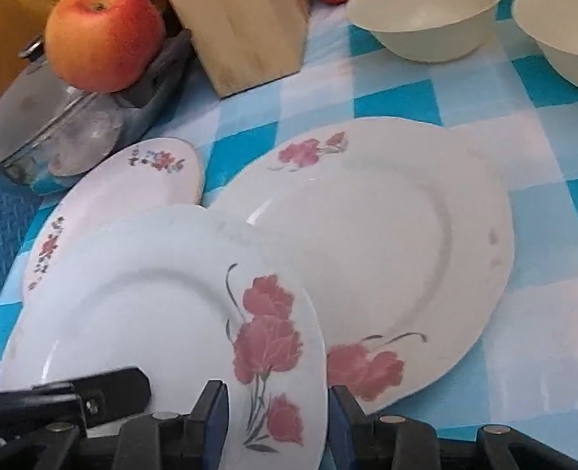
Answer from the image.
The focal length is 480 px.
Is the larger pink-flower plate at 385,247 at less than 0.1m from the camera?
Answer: No.
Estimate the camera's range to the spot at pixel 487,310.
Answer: 0.173m.
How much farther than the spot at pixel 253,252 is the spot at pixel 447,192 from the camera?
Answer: 0.052m.
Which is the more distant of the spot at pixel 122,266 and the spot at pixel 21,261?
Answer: The spot at pixel 21,261.
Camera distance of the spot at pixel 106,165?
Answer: 0.388m.
